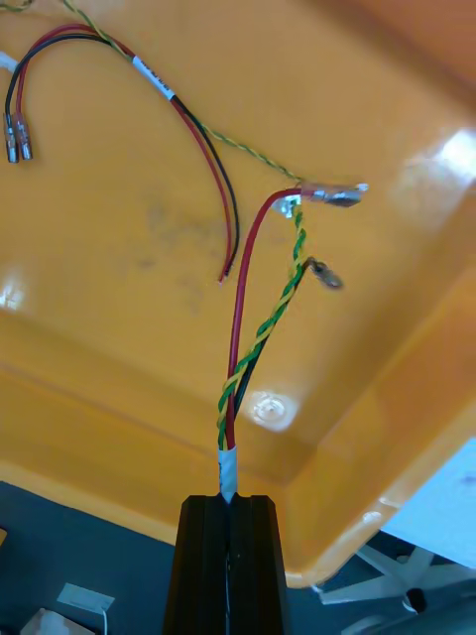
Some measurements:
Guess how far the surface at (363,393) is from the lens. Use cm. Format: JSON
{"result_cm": 26}
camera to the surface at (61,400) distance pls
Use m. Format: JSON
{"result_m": 0.26}
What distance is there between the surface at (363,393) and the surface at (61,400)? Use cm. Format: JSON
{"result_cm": 20}
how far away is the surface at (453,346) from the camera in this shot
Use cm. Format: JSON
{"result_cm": 21}
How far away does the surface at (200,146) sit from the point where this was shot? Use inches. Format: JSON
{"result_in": 8}
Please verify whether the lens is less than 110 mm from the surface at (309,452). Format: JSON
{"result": false}
